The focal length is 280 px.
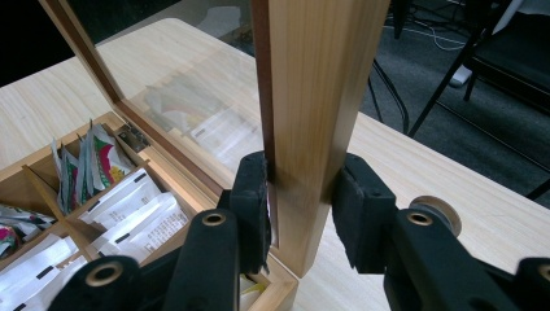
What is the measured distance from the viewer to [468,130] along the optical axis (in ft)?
3.994

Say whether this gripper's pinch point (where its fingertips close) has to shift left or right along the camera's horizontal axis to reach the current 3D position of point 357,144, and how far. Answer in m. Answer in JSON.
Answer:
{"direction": "right", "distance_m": 0.091}

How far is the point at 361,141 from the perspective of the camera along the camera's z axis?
34.2cm

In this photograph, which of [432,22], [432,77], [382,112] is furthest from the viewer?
[432,22]

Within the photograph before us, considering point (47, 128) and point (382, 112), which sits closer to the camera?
point (47, 128)

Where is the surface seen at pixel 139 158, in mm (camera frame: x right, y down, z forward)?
(-113, 3, 236)

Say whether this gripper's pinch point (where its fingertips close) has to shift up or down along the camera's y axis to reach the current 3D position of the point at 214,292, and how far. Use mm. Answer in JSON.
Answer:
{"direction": "down", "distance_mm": 17}

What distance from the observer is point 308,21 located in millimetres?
55

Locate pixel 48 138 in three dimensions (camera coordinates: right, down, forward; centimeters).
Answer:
(-27.7, -2.1, 34.3)

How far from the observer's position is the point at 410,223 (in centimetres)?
6.7

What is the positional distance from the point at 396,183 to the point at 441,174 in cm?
5.5

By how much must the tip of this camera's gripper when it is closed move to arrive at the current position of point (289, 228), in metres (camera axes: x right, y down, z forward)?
(-0.002, 0.026, 0.011)

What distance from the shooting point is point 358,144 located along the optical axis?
33.9 centimetres

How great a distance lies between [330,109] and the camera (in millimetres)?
66

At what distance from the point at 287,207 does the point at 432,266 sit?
0.194ft

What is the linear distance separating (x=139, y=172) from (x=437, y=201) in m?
0.287

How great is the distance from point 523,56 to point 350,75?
42.66 inches

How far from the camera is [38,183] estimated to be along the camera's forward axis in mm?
216

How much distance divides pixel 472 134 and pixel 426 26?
3.009ft

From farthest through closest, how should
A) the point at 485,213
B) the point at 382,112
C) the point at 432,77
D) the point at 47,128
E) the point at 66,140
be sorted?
the point at 432,77, the point at 382,112, the point at 47,128, the point at 485,213, the point at 66,140

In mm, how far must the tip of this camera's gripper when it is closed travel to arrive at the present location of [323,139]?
41

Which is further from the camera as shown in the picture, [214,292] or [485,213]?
[485,213]

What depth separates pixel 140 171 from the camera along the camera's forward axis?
22.3 centimetres

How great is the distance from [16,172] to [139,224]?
115mm

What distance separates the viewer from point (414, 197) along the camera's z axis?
294 mm

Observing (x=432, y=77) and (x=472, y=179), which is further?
(x=432, y=77)

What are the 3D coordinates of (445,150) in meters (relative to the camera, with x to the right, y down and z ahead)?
(0.703, -0.017, 1.151)
